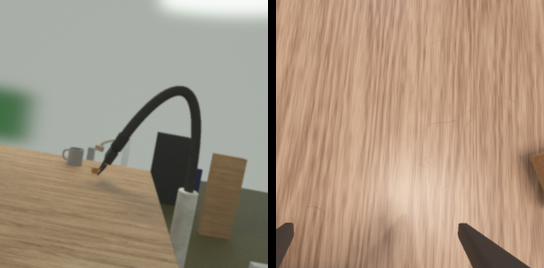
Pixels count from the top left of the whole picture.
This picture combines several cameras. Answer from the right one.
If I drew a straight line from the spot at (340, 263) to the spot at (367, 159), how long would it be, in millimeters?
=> around 50 millimeters
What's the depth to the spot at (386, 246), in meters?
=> around 0.130 meters
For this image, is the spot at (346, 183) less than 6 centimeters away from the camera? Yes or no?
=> no
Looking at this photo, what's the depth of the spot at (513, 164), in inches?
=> around 6.2 inches
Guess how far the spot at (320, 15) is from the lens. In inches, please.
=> around 5.6 inches
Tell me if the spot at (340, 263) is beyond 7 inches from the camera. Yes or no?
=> no
